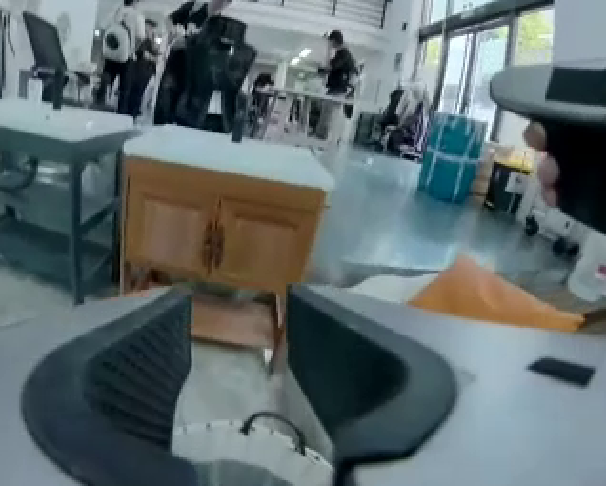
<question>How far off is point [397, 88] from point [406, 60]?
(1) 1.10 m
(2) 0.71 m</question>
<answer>(2) 0.71 m</answer>
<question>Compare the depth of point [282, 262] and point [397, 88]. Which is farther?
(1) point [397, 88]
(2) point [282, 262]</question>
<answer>(1) point [397, 88]</answer>
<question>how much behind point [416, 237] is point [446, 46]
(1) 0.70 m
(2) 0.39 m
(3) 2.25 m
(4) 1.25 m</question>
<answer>(3) 2.25 m</answer>
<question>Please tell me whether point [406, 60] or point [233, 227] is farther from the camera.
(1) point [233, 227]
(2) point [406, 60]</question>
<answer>(2) point [406, 60]</answer>
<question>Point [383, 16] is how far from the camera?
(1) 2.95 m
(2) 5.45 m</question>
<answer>(2) 5.45 m</answer>
